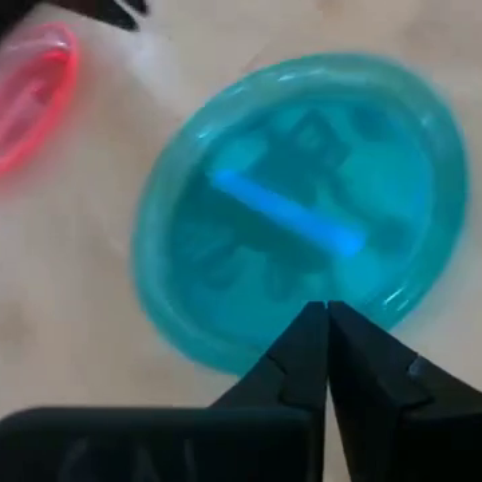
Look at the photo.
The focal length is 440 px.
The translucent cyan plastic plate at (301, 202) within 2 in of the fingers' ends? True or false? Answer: False.
